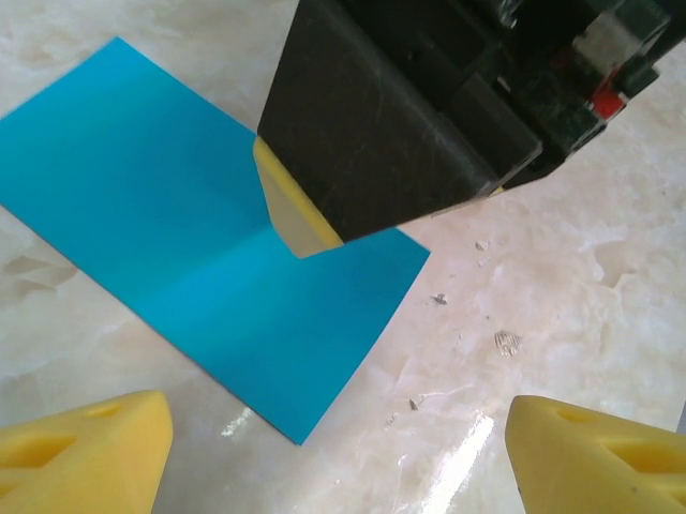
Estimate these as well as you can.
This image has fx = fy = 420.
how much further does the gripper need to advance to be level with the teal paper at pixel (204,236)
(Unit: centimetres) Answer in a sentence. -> To be level with the teal paper at pixel (204,236), the gripper must still advance 11 centimetres.
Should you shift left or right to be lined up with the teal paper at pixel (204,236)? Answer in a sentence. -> Aligning the TCP with the teal paper at pixel (204,236) requires a shift to the left.
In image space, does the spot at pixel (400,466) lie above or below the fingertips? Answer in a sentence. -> The spot at pixel (400,466) appears below the fingertips in the photo.
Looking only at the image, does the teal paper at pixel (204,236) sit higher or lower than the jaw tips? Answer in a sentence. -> The teal paper at pixel (204,236) is higher in the image.
